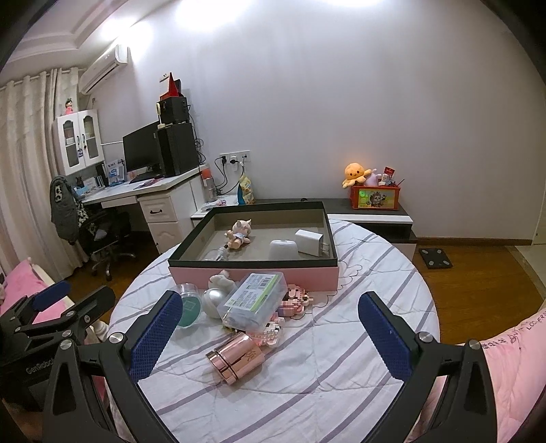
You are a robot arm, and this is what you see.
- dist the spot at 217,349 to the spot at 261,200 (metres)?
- Roughly 1.48 m in a straight line.
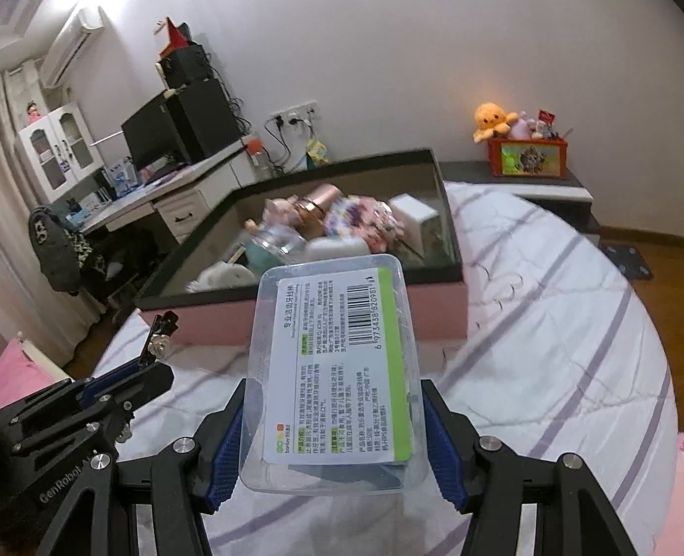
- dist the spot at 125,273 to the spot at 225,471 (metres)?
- Roughly 2.00 m in a straight line.
